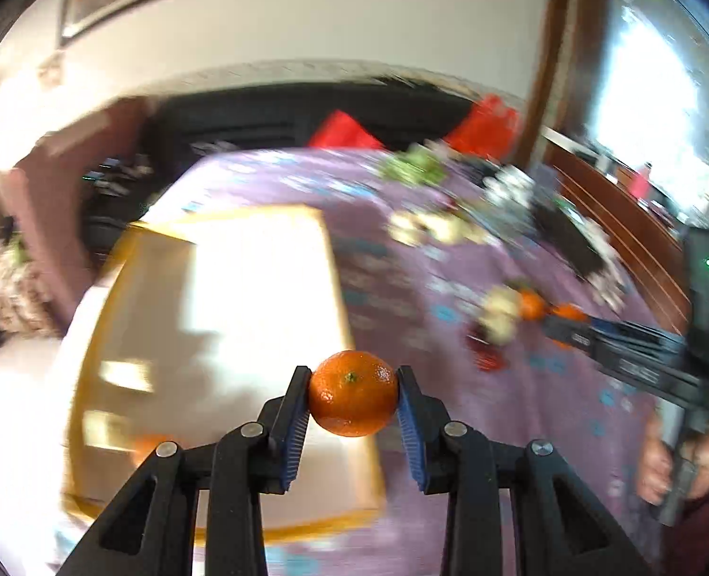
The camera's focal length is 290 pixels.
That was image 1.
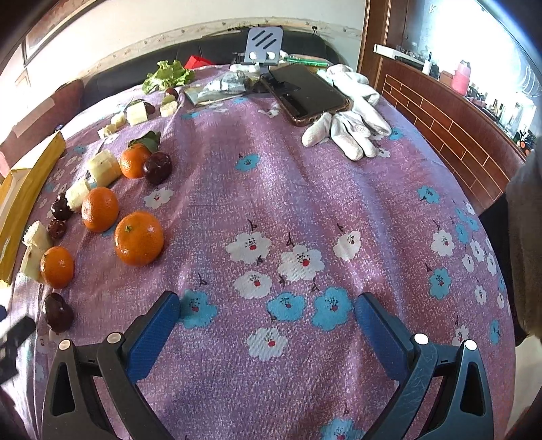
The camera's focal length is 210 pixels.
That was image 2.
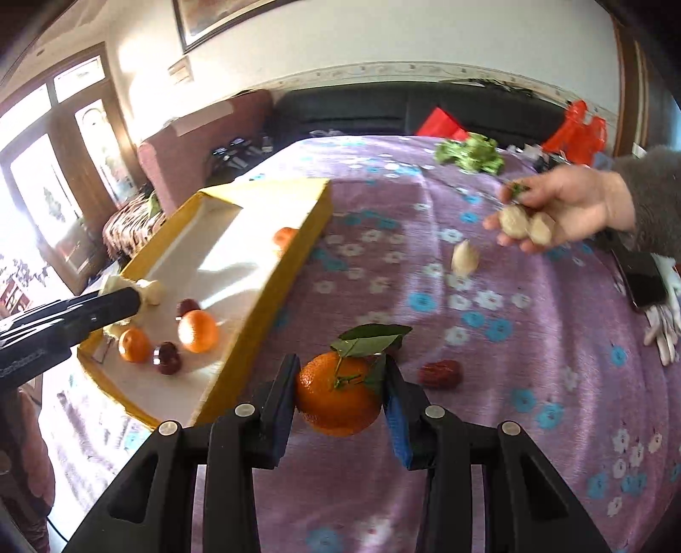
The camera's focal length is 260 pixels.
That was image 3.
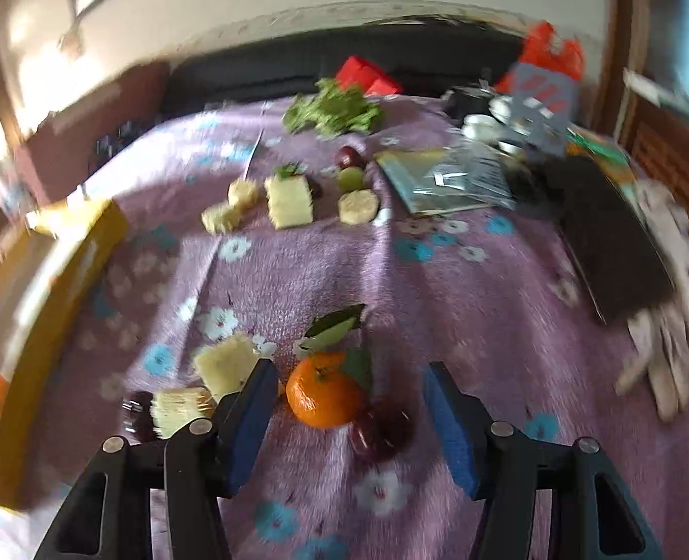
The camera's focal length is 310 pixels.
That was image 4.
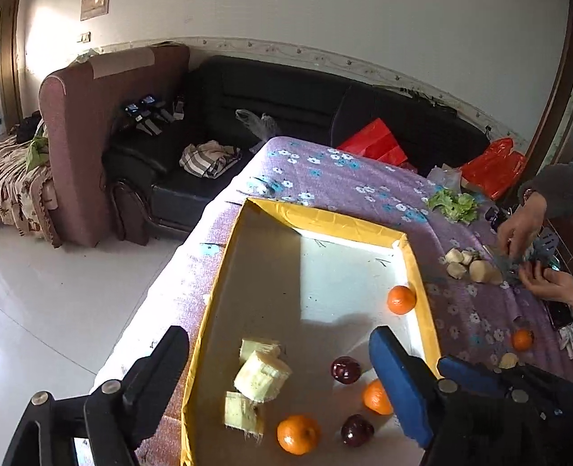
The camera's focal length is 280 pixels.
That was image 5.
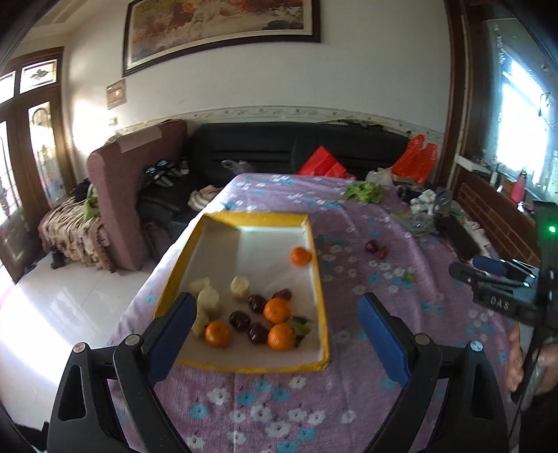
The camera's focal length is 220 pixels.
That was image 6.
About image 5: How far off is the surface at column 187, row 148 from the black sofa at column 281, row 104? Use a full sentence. The straight-line distance between the black sofa at column 281, row 104 and the surface at column 187, row 148 is 0.537 metres.
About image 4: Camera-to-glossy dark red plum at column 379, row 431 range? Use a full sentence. The estimated depth of the glossy dark red plum at column 379, row 431 from the camera is 0.116 metres.
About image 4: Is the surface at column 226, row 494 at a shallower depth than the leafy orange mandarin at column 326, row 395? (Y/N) Y
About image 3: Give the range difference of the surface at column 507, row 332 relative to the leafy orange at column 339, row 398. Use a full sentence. The surface at column 507, row 332 sits deeper in the scene than the leafy orange at column 339, row 398, by 0.084 metres.
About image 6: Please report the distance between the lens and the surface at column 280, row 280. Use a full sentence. The z-distance from the camera to the surface at column 280, row 280 is 0.353 metres.
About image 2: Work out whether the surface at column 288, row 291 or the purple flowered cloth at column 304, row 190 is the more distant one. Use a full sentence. Of the pair the surface at column 288, row 291 and the purple flowered cloth at column 304, row 190, the one farther out is the purple flowered cloth at column 304, row 190.
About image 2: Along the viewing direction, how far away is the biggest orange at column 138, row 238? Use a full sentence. Looking through the camera, the biggest orange at column 138, row 238 is about 0.104 metres away.
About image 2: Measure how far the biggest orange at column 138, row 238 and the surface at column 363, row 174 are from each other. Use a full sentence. The straight-line distance between the biggest orange at column 138, row 238 and the surface at column 363, row 174 is 0.178 metres.
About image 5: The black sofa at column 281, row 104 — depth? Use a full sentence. From the lens, the black sofa at column 281, row 104 is about 1.321 metres away.
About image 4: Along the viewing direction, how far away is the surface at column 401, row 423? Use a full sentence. The depth of the surface at column 401, row 423 is 0.118 metres.
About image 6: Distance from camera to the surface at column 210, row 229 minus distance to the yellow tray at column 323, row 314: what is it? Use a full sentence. The depth of the surface at column 210, row 229 minus the depth of the yellow tray at column 323, row 314 comes out to 0.188 metres.
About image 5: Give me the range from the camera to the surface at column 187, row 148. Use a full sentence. The estimated depth of the surface at column 187, row 148 from the camera is 1.129 metres.
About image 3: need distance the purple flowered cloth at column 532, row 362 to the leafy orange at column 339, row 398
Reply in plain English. Straight-line distance, the purple flowered cloth at column 532, row 362 to the leafy orange at column 339, row 398: 0.164 metres.
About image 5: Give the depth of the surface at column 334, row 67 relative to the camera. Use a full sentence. Seen from the camera, the surface at column 334, row 67 lies at a depth of 1.362 metres.
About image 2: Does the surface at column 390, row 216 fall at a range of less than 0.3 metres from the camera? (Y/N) Y
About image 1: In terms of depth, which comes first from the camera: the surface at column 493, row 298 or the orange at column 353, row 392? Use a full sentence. For the surface at column 493, row 298 versus the orange at column 353, row 392, closer to the camera is the orange at column 353, row 392.
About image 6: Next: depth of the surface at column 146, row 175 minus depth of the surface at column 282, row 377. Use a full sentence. The depth of the surface at column 146, row 175 exceeds that of the surface at column 282, row 377 by 0.932 metres.
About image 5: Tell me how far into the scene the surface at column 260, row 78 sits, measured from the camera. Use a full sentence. In camera coordinates, the surface at column 260, row 78 has a depth of 1.284 metres.
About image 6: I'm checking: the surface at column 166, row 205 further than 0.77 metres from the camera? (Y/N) Y
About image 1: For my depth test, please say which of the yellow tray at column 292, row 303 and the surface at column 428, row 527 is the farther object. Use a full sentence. Of the yellow tray at column 292, row 303 and the surface at column 428, row 527, the one farther from the camera is the yellow tray at column 292, row 303.
